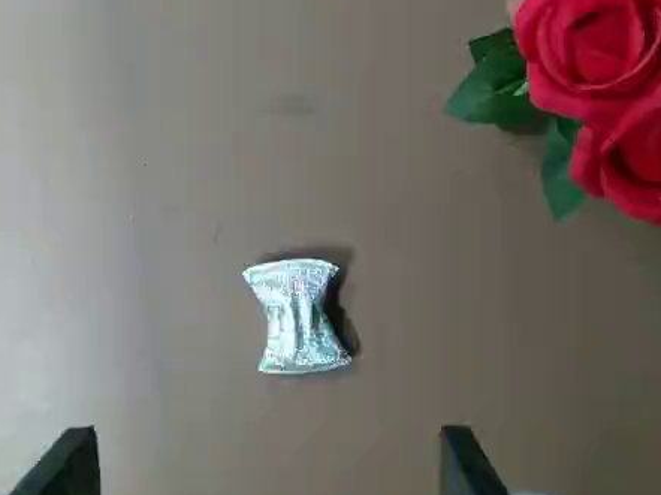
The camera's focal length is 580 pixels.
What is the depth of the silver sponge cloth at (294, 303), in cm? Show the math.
True size ≈ 11.7 cm
Opposite edges: (288, 260), (305, 373)
Size in the image = sqrt((305 - 288)^2 + (373 - 260)^2) = 114 px
Depth = focal length * true size / size in the image = 580 * 11.7 / 114 = 59.5 cm
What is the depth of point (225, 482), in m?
0.62
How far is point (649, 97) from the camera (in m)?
0.22
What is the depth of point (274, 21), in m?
0.56
